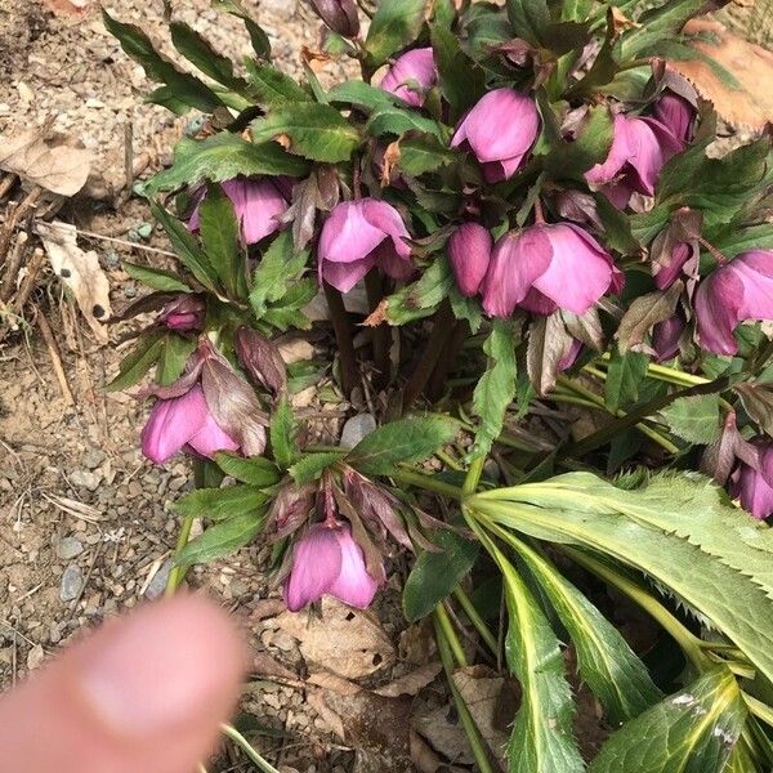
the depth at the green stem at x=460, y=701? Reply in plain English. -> The z-distance from the camera to the green stem at x=460, y=701 is 746 millimetres.
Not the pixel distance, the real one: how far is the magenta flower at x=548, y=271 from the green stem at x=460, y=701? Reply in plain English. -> The straight-line distance between the magenta flower at x=548, y=271 and the green stem at x=460, y=701 is 250 millimetres.
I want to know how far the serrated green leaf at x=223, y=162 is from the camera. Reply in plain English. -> Seen from the camera, the serrated green leaf at x=223, y=162 lies at a depth of 654 millimetres.
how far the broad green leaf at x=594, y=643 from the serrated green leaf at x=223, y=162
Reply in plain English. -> The segment joining the broad green leaf at x=594, y=643 and the serrated green leaf at x=223, y=162 has a length of 278 millimetres.
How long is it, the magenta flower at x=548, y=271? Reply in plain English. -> The physical length of the magenta flower at x=548, y=271 comes to roughly 54 millimetres.
